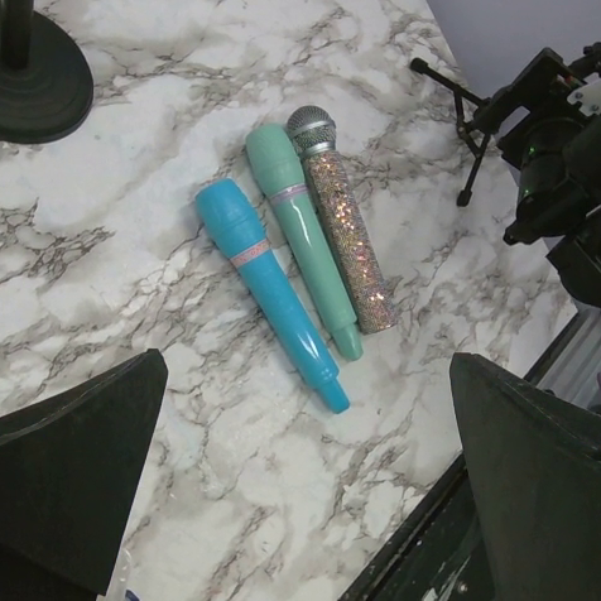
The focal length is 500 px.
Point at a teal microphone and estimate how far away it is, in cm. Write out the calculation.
Pixel: (275, 166)
Edge pixels: (259, 128), (360, 356)
Size in pixels = √((360 − 259)² + (356 − 128)²) = 249 px
Physical size ≈ 23.4 cm
Depth = focal length × physical size ÷ size in pixels = 500 × 23.4 ÷ 249 = 47.0 cm
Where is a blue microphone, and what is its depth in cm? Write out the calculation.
Pixel: (231, 221)
Edge pixels: (209, 185), (349, 406)
Size in pixels = √((349 − 209)² + (406 − 185)²) = 262 px
Physical size ≈ 23.5 cm
Depth = focal length × physical size ÷ size in pixels = 500 × 23.5 ÷ 262 = 44.8 cm
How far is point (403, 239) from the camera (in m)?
0.577
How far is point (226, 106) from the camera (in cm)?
47.6
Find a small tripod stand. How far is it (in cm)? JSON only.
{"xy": [419, 65], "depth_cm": 64.7}
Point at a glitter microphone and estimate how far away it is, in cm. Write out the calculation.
Pixel: (312, 130)
Edge pixels: (303, 108), (384, 327)
Size in pixels = √((384 − 303)² + (327 − 108)²) = 233 px
Physical size ≈ 22.7 cm
Depth = focal length × physical size ÷ size in pixels = 500 × 22.7 ÷ 233 = 48.7 cm
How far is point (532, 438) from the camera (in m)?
0.091
